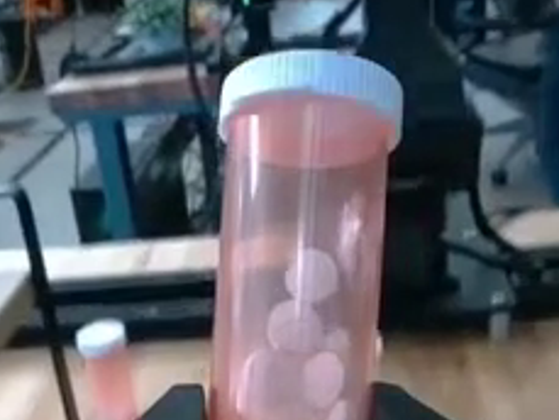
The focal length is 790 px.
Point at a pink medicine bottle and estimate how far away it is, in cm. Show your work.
Pixel: (308, 101)
Opposite edges: (219, 288), (380, 293)
Size in the image = sqrt((380 - 219)**2 + (293 - 288)**2) = 161 px
True size ~ 2.2 cm
Distance from the camera = focal length * true size / size in the image = 790 * 2.2 / 161 = 10.8 cm
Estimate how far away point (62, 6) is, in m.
4.803
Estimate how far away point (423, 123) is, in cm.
46.9
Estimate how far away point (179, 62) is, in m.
1.572
